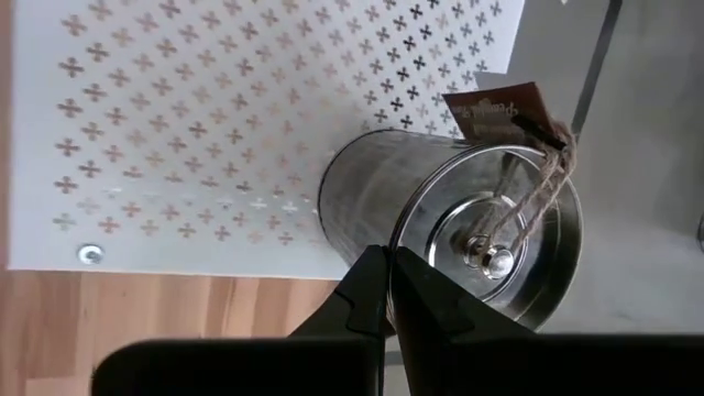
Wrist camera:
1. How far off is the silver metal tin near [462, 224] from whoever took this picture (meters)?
About 0.125 meters
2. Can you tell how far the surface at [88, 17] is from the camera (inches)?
About 5.6 inches
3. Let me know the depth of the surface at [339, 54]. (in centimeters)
About 16.9 centimeters
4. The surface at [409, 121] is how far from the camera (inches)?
About 7.5 inches
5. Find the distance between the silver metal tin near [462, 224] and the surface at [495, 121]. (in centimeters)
About 3.8 centimeters
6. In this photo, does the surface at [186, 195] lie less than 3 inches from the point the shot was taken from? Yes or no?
No
